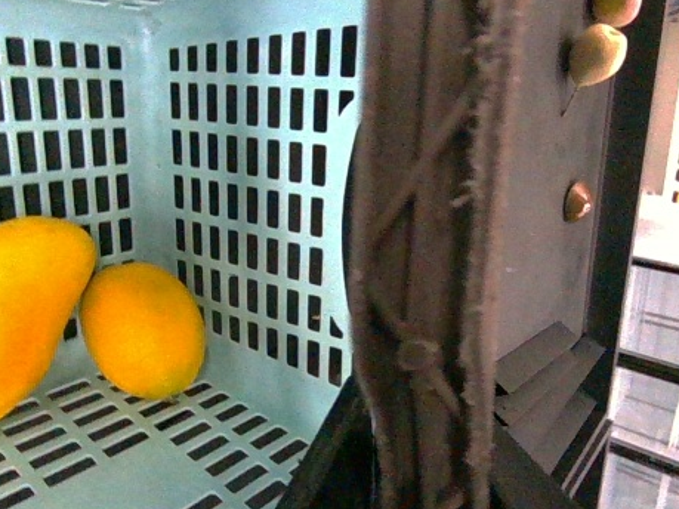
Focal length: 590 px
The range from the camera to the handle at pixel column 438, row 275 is 69 millimeters.
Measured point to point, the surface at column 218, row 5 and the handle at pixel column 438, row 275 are 278 millimeters apart.
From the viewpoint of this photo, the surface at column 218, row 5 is 304 millimeters away.
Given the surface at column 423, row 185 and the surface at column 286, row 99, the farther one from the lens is the surface at column 286, row 99.
